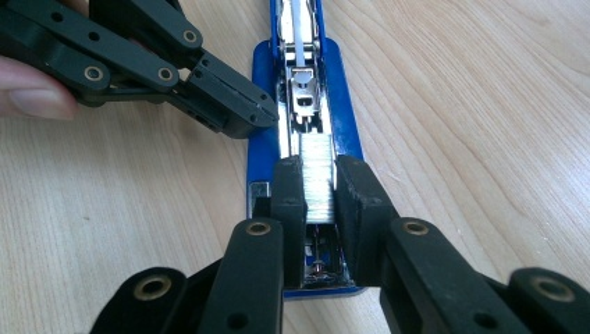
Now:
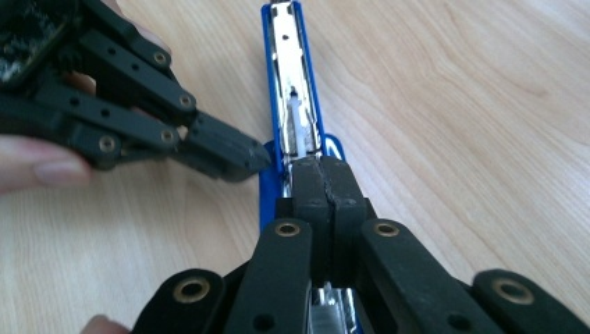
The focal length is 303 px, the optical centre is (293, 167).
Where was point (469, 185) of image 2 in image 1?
[463, 103]
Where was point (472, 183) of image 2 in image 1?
[466, 101]
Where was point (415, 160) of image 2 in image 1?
[411, 76]
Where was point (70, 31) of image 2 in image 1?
out of view
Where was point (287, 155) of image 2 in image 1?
[283, 41]
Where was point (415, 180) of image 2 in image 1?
[410, 94]
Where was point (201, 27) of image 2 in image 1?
out of view
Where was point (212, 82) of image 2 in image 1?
out of view
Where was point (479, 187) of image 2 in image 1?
[472, 105]
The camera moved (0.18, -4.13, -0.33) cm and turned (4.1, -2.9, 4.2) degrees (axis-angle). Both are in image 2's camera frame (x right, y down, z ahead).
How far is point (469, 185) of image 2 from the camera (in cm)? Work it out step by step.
In image 1: (463, 103)
Lens distortion: small
With the camera's turn undone = (463, 103) rotated by (-4.1, 2.9, -4.2) degrees = (477, 111)
Disparity in y = 111 - 185 = -74 px
Pixels from centre = 111 - 167 = -56 px
Depth = (focal length × move down - pixels from centre × move ahead) / disparity = (303 × (-4.13) - (-56) × (-0.33)) / (-74) = (-1251.39 - 18.48) / (-74) = -1269.87 / (-74) = 17.2 cm
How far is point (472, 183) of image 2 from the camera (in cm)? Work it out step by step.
In image 1: (466, 101)
Lens distortion: small
With the camera's turn undone = (466, 101) rotated by (-4.1, 2.9, -4.2) degrees = (480, 109)
Disparity in y = 109 - 183 = -74 px
Pixels from centre = 109 - 167 = -58 px
Depth = (focal length × move down - pixels from centre × move ahead) / disparity = (303 × (-4.13) - (-58) × (-0.33)) / (-74) = (-1251.39 - 19.14) / (-74) = -1270.53 / (-74) = 17.2 cm
